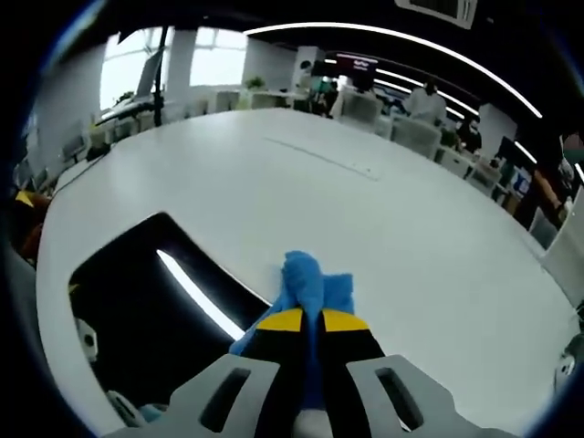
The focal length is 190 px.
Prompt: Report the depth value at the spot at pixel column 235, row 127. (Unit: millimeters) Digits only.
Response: 508

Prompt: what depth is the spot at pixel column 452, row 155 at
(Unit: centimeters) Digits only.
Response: 181.7

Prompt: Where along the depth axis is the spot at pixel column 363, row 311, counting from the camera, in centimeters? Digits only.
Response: 14.1

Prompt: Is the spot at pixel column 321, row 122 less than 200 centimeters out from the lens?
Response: Yes.

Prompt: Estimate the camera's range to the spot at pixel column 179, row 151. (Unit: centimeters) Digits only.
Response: 33.0

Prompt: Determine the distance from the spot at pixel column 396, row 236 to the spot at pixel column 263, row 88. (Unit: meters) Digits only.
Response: 4.372

